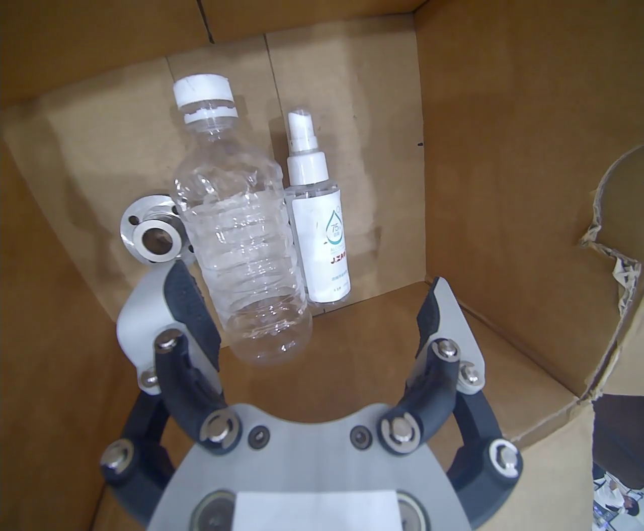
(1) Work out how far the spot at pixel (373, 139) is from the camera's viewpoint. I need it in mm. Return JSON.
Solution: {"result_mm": 187}
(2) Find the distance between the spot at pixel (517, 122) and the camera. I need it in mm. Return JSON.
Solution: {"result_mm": 122}
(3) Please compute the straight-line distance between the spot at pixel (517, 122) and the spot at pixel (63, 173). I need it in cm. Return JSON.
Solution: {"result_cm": 27.7}
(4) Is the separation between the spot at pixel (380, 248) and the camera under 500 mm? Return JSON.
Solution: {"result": true}
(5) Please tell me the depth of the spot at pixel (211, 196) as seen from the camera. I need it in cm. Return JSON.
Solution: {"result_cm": 12.5}
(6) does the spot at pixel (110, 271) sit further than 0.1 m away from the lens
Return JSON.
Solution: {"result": true}
